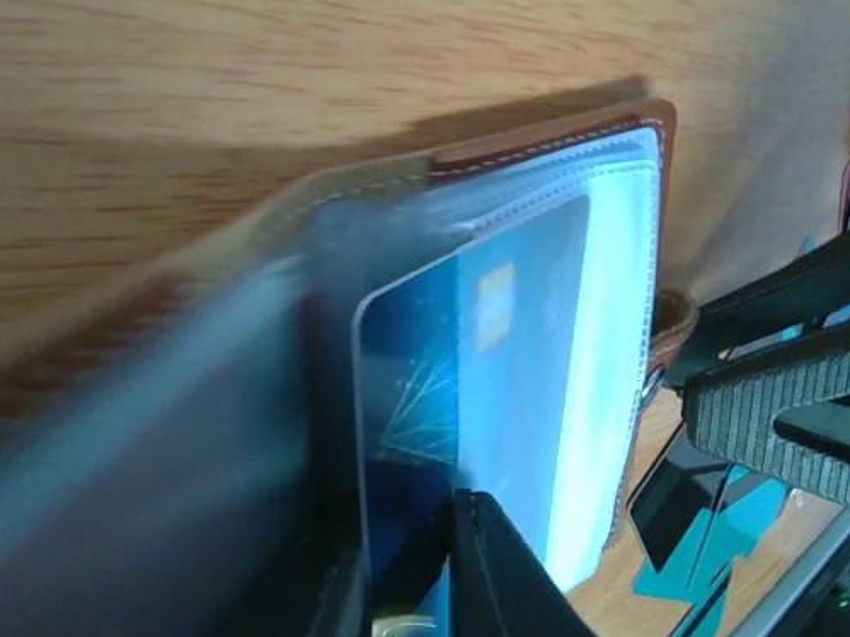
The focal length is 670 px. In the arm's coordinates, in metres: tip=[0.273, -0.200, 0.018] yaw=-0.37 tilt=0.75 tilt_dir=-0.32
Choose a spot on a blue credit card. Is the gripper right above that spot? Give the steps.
Blue credit card: at (445, 350)
Spot straight below the gripper: (409, 529)
Gap right in the picture ≈ 0.004 m
Gap up in the picture ≈ 0.028 m
Picture right, in the arm's axes = (cos(yaw), sin(yaw)) = (cos(-0.37), sin(-0.37)) = (0.932, -0.362)
Picture up, in the arm's axes = (-sin(yaw), cos(yaw)) = (0.362, 0.932)
Move = gap right * picture right + gap up * picture up = 0.004 * (0.932, -0.362) + 0.028 * (0.362, 0.932) = (0.014, 0.025) m
New position = tip + move = (0.273, -0.200) + (0.014, 0.025) = (0.287, -0.175) m
Length of the move = sqrt(0.014^2 + 0.025^2) = 0.029 m
Lined up (within 0.02 m)? 0.029 >= 0.02, so no
